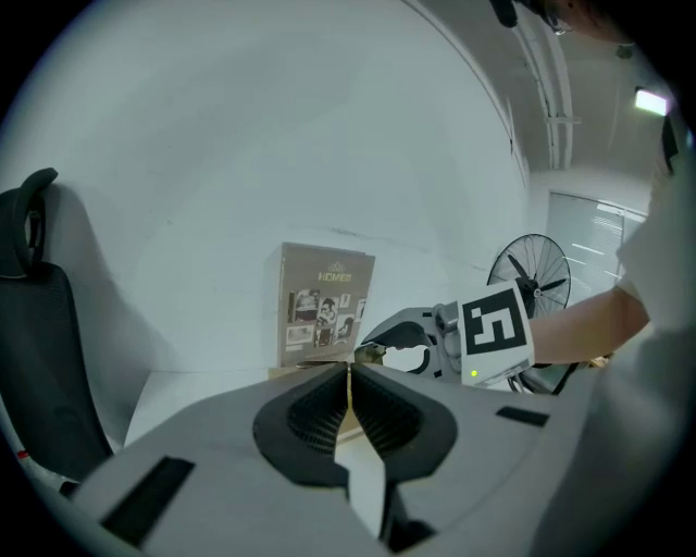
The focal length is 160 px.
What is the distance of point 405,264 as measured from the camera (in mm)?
436

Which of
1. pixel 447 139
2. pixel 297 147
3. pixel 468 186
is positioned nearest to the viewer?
pixel 297 147

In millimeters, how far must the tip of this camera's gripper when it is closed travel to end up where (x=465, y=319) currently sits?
112

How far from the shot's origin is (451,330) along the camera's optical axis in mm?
156

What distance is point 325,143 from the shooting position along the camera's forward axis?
0.810 feet

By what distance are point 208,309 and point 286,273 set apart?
16.0cm

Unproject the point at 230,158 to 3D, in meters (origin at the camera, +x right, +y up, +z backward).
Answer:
(-0.182, 0.186, -0.185)

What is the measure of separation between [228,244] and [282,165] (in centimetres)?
15.4

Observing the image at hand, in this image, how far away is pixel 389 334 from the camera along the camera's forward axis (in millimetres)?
229

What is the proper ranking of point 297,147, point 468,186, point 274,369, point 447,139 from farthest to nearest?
point 468,186, point 447,139, point 274,369, point 297,147

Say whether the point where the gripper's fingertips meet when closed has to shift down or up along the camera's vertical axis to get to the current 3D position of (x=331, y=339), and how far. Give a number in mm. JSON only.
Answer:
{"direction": "down", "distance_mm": 79}

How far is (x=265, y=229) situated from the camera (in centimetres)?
24.9

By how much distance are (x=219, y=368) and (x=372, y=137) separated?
1.921ft

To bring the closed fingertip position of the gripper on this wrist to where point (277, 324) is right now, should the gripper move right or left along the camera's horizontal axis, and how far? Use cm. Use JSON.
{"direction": "left", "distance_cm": 14.2}

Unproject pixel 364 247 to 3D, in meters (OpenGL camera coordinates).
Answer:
(0.036, 0.069, -0.355)

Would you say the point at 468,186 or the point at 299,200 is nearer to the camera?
the point at 299,200

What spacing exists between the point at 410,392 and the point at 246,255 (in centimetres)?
28.3

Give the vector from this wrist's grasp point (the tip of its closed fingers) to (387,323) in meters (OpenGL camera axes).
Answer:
(0.049, -0.012, -0.122)

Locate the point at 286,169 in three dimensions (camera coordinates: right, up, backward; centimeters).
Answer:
(-10.3, 18.3, -23.3)

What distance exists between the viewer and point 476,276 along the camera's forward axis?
763mm

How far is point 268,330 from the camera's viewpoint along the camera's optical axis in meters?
0.301

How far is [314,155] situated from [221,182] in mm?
162

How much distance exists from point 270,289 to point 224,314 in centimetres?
9.7

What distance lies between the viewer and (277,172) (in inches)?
9.00

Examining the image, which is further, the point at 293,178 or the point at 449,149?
the point at 449,149

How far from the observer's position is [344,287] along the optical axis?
1.029ft

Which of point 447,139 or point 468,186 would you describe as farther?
point 468,186
